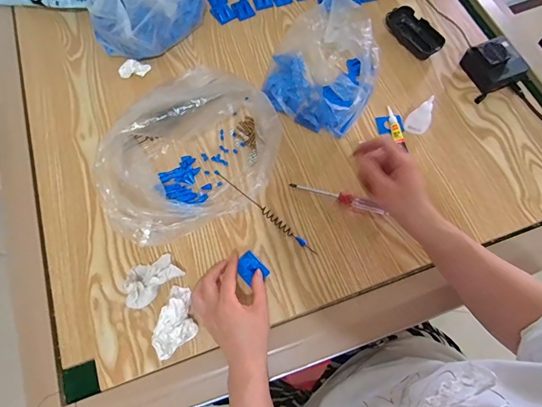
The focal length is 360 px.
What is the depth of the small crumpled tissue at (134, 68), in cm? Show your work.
Edges: (118, 70), (151, 67)
Actual size: about 5.7 cm
Size in the image = sqrt((151 - 118)^2 + (70 - 67)^2) = 33 px
Depth = focal length * actual size / size in the image = 360 * 5.7 / 33 = 62.2 cm
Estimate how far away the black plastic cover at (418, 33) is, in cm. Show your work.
Edges: (391, 10), (435, 53)
Actual size: about 10.7 cm
Size in the image = sqrt((435 - 391)^2 + (53 - 10)^2) = 62 px
Depth = focal length * actual size / size in the image = 360 * 10.7 / 62 = 62.1 cm
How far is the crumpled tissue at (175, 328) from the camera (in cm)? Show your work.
Edges: (187, 287), (162, 361)
Actual size: about 10.0 cm
Size in the image = sqrt((187 - 162)^2 + (361 - 287)^2) = 78 px
Depth = focal length * actual size / size in the image = 360 * 10.0 / 78 = 46.2 cm
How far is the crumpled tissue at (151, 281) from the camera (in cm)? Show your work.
Edges: (127, 307), (176, 266)
Actual size: about 8.5 cm
Size in the image = sqrt((176 - 127)^2 + (307 - 266)^2) = 64 px
Depth = focal length * actual size / size in the image = 360 * 8.5 / 64 = 47.8 cm
